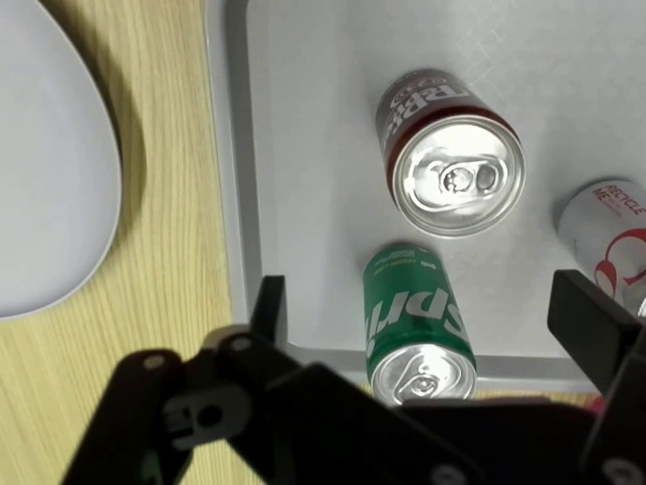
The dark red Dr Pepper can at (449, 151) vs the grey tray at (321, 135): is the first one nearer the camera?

yes

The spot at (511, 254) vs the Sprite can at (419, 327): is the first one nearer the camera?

no

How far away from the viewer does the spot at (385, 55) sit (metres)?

0.277 metres

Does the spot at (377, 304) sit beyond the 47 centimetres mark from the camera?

no

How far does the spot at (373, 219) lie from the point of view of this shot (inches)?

12.8 inches

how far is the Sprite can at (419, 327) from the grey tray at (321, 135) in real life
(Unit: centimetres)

13.0 centimetres

